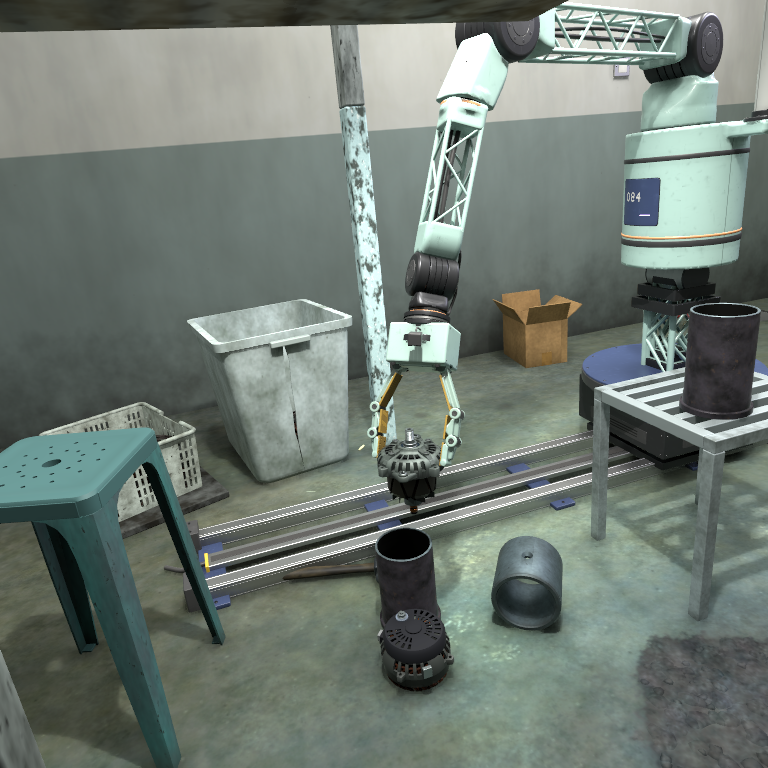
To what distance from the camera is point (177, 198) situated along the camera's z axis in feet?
7.422

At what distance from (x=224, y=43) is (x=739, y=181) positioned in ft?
5.904

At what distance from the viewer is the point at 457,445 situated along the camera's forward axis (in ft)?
3.470

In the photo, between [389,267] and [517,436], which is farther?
[389,267]

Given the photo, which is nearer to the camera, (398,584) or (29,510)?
(29,510)

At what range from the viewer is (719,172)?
1.417 m

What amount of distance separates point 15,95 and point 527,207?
207.9 cm

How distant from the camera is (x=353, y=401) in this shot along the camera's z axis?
95.93 inches

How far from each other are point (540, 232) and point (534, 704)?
227.8cm

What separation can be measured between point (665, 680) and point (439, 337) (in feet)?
2.313

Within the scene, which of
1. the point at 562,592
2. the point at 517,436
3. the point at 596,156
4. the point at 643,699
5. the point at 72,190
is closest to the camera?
the point at 643,699

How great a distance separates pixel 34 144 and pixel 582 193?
231.6cm

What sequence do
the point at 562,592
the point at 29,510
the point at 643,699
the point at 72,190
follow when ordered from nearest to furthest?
the point at 29,510
the point at 643,699
the point at 562,592
the point at 72,190

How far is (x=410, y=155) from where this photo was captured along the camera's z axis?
2.508 meters

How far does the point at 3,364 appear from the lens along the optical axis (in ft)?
7.311

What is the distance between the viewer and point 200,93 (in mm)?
2188

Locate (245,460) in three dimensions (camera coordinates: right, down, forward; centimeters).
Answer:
(-44.6, 24.6, 189.3)

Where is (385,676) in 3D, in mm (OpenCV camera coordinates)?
(3, 533, 1071)

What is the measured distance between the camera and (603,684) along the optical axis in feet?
3.315

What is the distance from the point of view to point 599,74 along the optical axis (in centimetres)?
268.5

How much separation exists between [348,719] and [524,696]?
302 mm

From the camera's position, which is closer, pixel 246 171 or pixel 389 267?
pixel 246 171

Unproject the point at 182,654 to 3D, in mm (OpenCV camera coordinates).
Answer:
(-401, 539, 1170)
